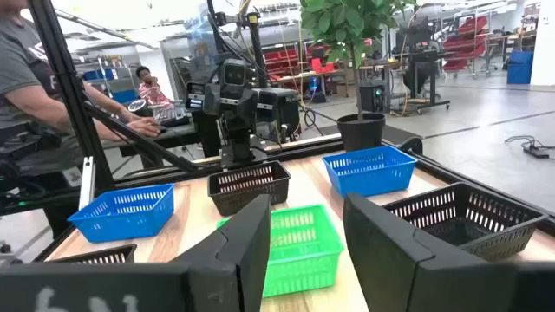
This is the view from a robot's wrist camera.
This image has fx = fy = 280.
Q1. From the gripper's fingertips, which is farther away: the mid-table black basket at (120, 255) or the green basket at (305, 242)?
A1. mid-table black basket

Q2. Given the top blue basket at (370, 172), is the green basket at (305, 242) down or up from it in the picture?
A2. down

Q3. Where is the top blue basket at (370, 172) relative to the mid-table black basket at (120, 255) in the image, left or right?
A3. right

